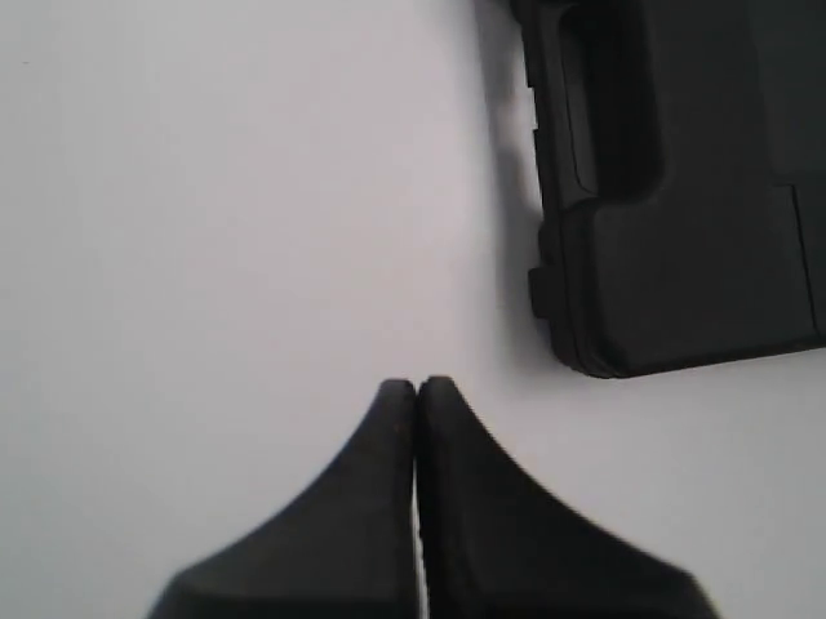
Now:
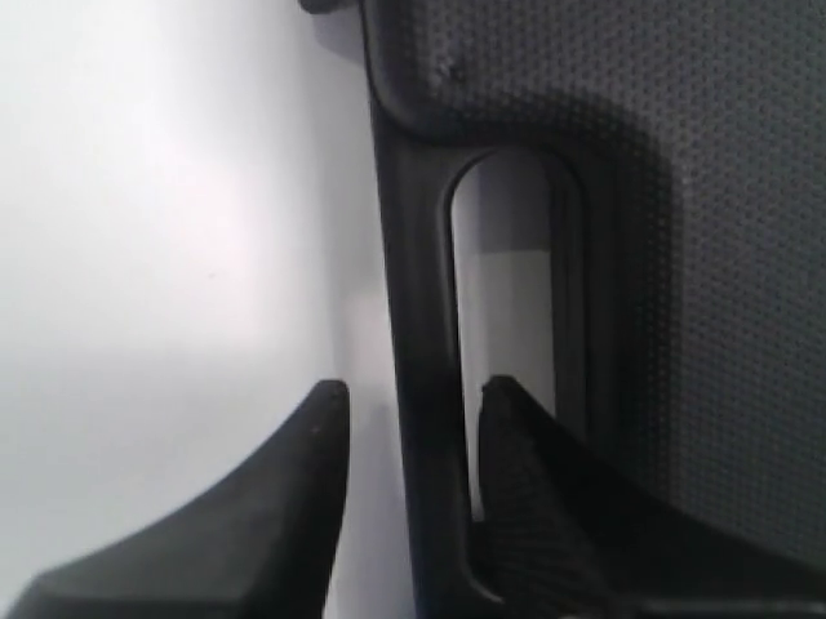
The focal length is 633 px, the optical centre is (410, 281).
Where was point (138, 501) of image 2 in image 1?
[390, 208]
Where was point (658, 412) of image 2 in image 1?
[649, 82]
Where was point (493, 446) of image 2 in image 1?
on the gripper
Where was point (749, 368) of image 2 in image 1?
[678, 61]
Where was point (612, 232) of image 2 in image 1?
[622, 20]
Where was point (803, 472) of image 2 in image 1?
[705, 104]
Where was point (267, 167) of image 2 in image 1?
[456, 39]
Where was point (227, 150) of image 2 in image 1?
[439, 31]
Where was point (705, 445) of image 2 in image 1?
[667, 92]
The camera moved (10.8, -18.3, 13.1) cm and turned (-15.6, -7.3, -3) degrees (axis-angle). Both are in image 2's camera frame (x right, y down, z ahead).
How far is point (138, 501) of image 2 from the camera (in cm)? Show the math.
Same point in image 1: (390, 208)
Lens distortion: small
With the camera's turn undone = (390, 208) rotated by (15.6, 7.3, 3) degrees = (482, 23)
Disparity in y = 23 - 501 = -478 px
Pixels from centre = 23 - 281 = -258 px
Depth = (focal length * move down - pixels from centre * move ahead) / disparity = (633 * (-18.3) - (-258) * 13.1) / (-478) = (-11583.9 - (-3379.8)) / (-478) = -8204.1 / (-478) = 17.2 cm
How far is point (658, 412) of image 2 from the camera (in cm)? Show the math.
Same point in image 1: (649, 82)
Lens distortion: small
With the camera's turn undone = (649, 82) rotated by (15.6, 7.3, 3) degrees = (807, -134)
Disparity in y = -134 - 412 = -546 px
Pixels from centre = -134 - 281 = -415 px
Depth = (focal length * move down - pixels from centre * move ahead) / disparity = (633 * (-18.3) - (-415) * 13.1) / (-546) = (-11583.9 - (-5436.5)) / (-546) = -6147.4 / (-546) = 11.3 cm
